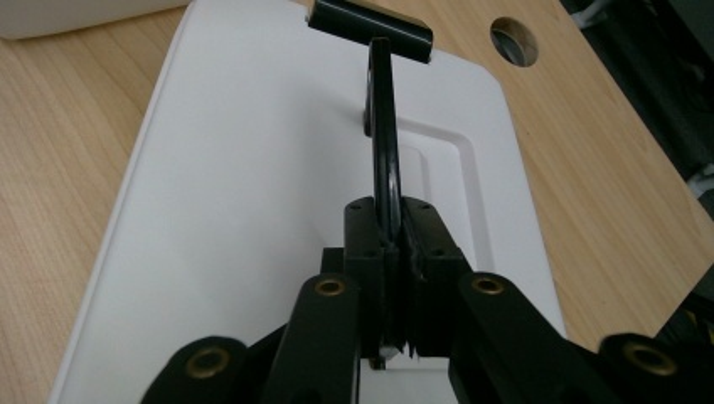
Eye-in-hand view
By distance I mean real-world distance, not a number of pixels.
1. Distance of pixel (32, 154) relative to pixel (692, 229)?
They're about 474 millimetres apart.
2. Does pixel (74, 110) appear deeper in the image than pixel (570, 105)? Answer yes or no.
No
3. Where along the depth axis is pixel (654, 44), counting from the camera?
Close to 1456 millimetres.
